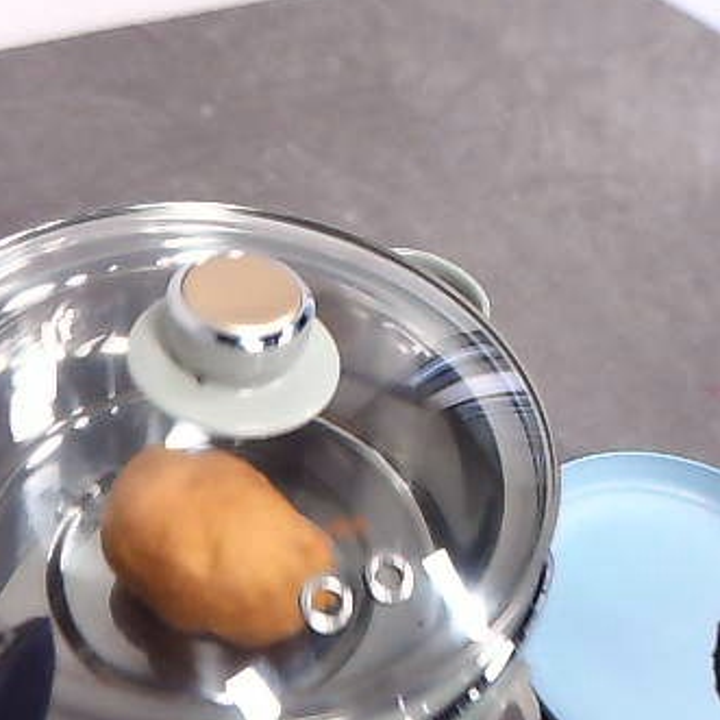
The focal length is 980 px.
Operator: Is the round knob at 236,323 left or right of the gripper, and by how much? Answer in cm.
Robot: left: 4.8
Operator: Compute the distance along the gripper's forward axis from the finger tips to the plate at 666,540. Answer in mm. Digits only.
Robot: 365
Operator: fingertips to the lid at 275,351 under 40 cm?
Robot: Yes
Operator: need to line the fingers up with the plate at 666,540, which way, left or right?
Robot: right
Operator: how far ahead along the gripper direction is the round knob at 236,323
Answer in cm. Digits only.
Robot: 18.6
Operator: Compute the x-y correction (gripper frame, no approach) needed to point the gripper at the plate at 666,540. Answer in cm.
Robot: right: 14.9, then down: 16.3
